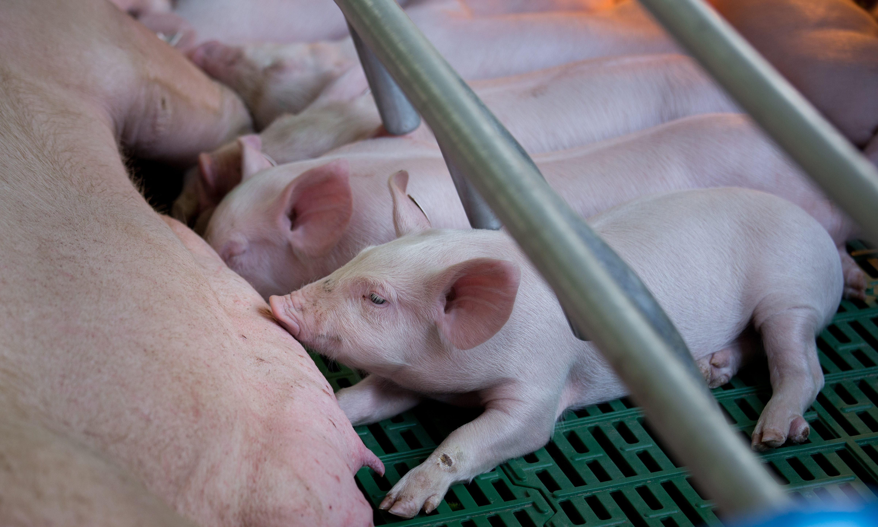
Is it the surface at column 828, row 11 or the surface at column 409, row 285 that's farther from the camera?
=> The surface at column 828, row 11.
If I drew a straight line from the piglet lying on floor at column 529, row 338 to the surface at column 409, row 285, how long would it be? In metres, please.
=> Roughly 0.083 m.
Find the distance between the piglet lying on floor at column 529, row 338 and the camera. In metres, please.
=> Roughly 0.771 m.
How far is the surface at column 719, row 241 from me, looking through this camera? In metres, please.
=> Roughly 0.856 m.
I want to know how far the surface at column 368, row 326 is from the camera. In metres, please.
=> Roughly 0.765 m.
